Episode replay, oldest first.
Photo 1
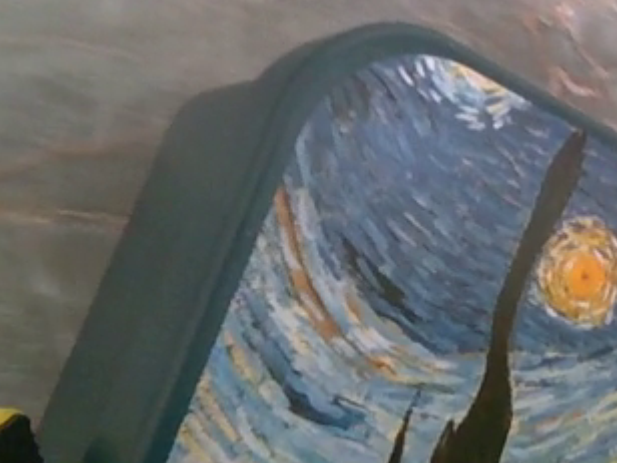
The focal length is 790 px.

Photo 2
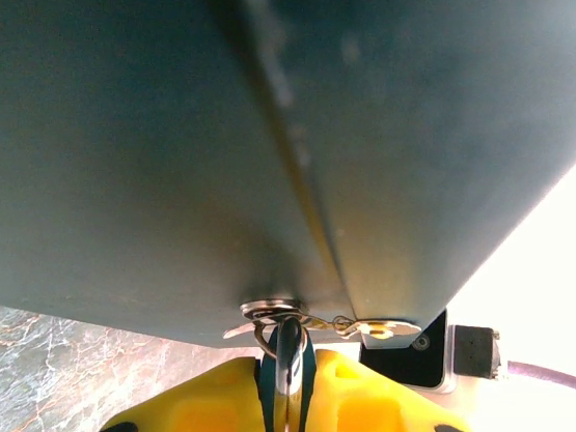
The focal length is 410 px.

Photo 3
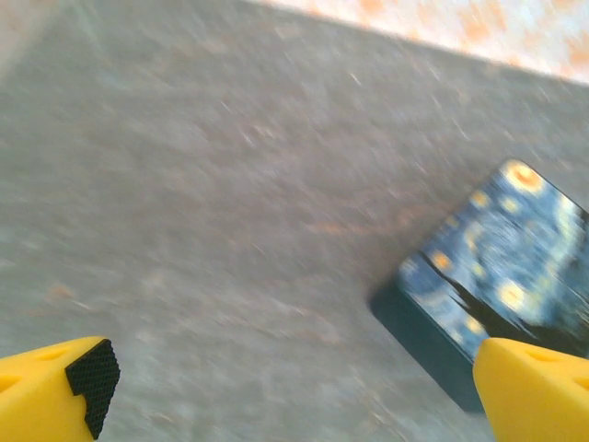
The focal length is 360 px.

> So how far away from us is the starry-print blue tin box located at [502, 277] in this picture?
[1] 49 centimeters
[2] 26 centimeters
2
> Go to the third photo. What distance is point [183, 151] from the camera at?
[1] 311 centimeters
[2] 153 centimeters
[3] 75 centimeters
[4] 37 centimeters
4
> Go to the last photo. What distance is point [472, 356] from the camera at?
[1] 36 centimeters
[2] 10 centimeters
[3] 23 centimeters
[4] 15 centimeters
3
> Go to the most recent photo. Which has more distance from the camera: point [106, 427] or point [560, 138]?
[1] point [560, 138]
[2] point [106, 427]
1
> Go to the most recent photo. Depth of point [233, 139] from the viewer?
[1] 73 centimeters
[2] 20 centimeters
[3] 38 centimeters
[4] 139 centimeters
3
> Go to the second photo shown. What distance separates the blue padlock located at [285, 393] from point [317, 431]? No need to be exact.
1 centimeter.
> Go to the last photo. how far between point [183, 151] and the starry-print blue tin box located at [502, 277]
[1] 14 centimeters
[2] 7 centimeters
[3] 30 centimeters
3
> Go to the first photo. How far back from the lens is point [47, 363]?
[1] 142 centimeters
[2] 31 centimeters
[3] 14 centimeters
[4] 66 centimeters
3
